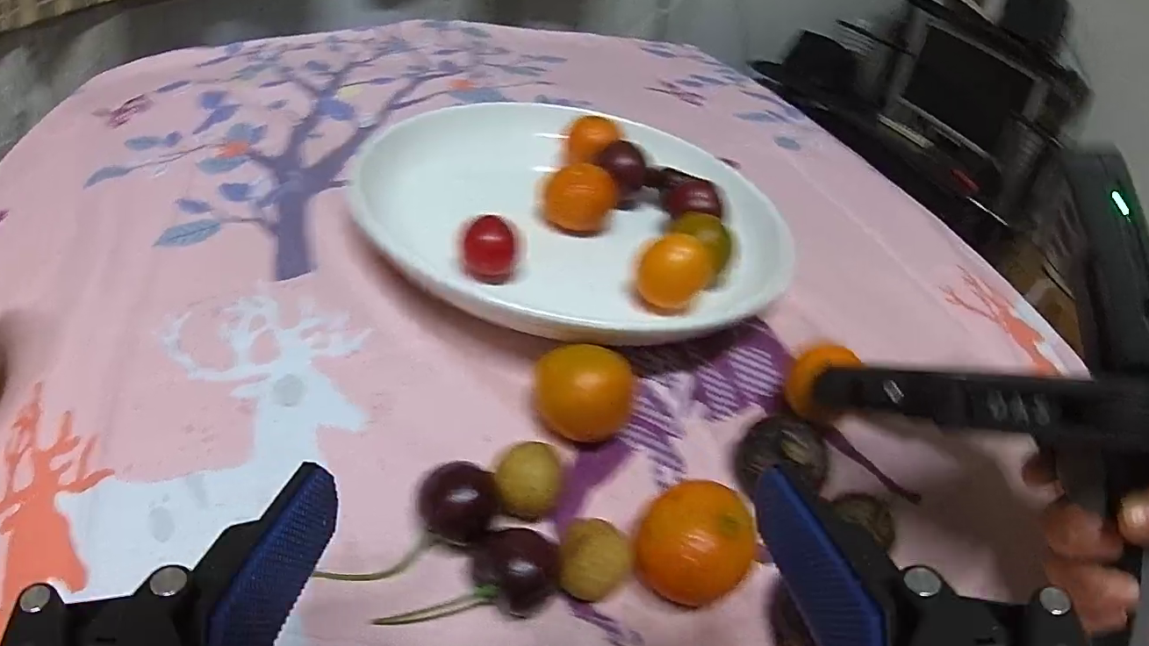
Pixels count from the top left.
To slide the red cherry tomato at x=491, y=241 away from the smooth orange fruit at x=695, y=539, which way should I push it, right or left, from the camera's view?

left

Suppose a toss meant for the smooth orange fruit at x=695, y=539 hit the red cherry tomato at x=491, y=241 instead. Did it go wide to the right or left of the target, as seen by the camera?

left

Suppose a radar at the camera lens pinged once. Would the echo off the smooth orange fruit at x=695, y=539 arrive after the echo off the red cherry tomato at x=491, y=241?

no

